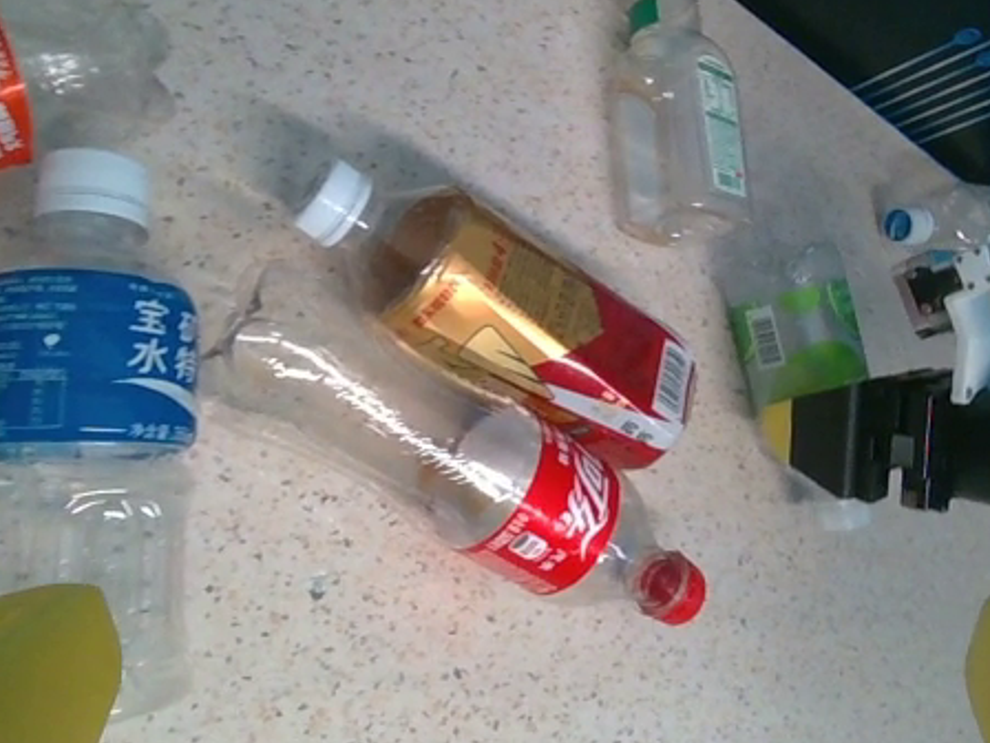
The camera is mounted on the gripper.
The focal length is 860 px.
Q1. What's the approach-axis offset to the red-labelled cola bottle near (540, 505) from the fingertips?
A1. roughly 18 centimeters

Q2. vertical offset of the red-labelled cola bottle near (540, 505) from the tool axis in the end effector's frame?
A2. down: 13 centimeters

